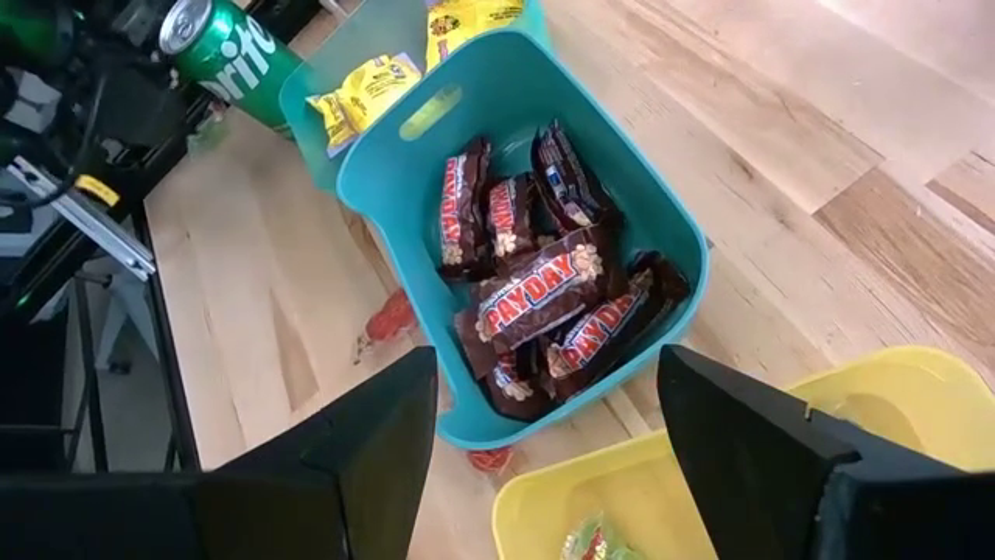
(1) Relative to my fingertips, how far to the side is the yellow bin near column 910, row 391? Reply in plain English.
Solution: Compared with the fingertips, the yellow bin near column 910, row 391 sits off to the side by 136 mm right.
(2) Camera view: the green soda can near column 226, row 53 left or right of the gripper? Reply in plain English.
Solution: The side of the gripper that the green soda can near column 226, row 53 is on is the left.
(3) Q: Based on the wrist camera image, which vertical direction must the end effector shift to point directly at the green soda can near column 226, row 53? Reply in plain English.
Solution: Judging by the wrist camera, the tool tip reaches alignment with the green soda can near column 226, row 53 by moving up.
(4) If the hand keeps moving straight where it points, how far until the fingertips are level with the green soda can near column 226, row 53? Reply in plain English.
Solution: Along the tool axis, the green soda can near column 226, row 53 sits beyond the tool tip by 303 mm.
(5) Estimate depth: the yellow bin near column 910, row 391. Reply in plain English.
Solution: In camera coordinates, the yellow bin near column 910, row 391 has a depth of 182 mm.
